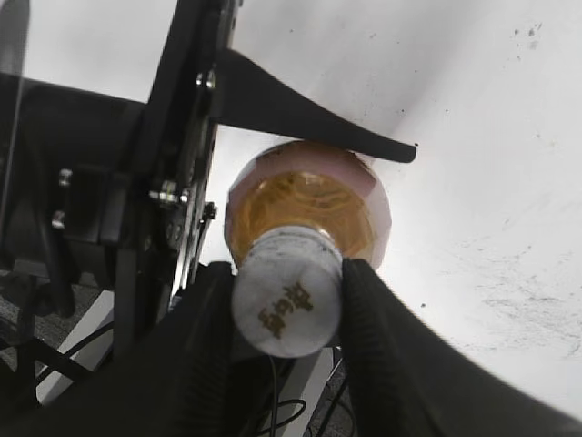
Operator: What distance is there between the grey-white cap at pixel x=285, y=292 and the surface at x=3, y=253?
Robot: 99 mm.
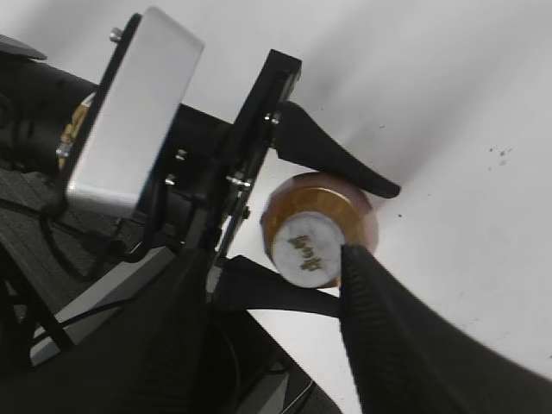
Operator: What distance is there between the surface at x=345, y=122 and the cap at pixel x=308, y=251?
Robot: 235 mm.
